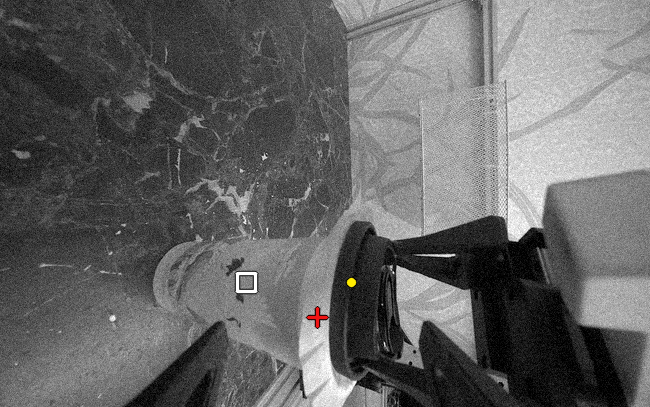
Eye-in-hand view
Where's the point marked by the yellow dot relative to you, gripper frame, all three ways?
right by 0.014 metres, up by 0.003 metres and forward by 0.023 metres
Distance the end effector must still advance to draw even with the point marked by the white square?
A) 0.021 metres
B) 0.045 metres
B)
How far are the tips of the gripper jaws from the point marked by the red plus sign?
0.013 metres
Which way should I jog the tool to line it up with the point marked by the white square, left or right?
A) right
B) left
B)
